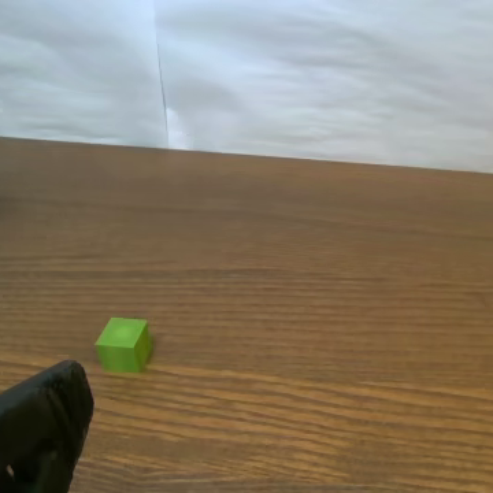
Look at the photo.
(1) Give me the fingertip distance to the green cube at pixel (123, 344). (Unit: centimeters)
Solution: 24 centimeters.
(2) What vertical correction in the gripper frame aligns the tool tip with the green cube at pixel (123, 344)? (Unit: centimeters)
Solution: 12 centimeters down.
